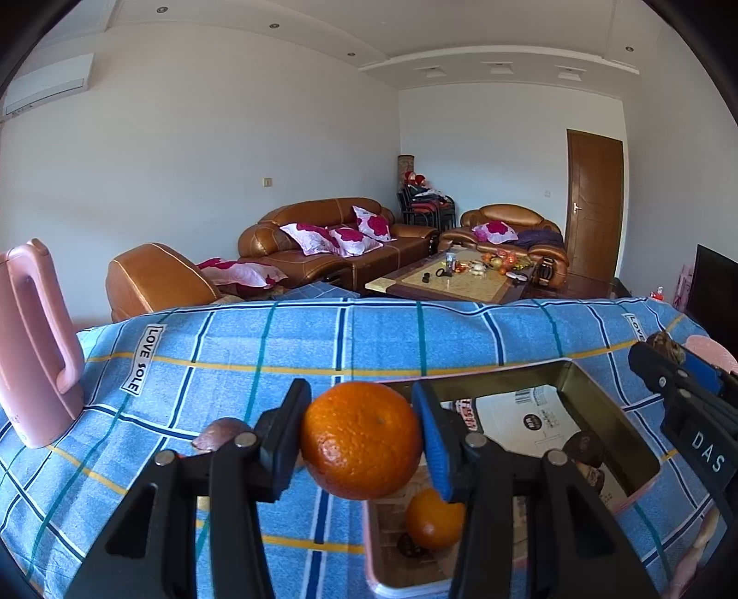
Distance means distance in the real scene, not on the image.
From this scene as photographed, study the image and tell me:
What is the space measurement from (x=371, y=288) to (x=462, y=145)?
3352 mm

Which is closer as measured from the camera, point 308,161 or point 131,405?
point 131,405

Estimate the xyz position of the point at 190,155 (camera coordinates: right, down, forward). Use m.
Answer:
(-1.354, -1.268, 1.680)

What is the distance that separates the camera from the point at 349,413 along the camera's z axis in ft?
0.29

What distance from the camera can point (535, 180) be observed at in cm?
303.9

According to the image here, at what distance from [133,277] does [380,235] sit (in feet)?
7.96

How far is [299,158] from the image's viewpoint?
8.402 ft

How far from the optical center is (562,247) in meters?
2.56

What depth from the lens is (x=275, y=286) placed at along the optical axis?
1.44 m

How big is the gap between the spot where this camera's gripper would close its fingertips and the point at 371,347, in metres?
0.14

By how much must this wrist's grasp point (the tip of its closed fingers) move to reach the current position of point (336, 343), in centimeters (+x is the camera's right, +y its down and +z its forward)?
(-2.4, -0.8, 13.8)

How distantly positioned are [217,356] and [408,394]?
19.4cm

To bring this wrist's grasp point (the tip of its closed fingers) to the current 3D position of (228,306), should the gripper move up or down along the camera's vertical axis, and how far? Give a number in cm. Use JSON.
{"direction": "up", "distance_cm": 4.5}

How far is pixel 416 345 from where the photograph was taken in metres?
0.26

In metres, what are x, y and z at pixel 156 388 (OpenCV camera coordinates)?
(-0.214, 0.077, 0.232)

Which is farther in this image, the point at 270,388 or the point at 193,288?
the point at 193,288

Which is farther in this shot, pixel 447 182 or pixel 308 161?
pixel 447 182

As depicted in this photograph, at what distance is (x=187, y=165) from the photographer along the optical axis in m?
1.69

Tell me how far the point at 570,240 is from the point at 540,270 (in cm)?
130.2

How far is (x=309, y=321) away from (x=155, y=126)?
232.9 cm

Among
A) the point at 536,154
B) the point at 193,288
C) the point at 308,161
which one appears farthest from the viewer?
the point at 536,154

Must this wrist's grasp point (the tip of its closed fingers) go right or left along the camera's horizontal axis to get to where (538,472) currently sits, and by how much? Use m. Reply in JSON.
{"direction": "right", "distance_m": 0.052}

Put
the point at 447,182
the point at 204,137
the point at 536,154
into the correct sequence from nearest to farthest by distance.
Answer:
the point at 204,137, the point at 536,154, the point at 447,182

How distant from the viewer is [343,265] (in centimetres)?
204.6

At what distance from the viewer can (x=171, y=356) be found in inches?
10.19

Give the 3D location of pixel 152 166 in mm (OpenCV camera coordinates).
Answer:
(-1554, -1112, 1452)

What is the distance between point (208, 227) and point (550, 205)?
13.425 feet
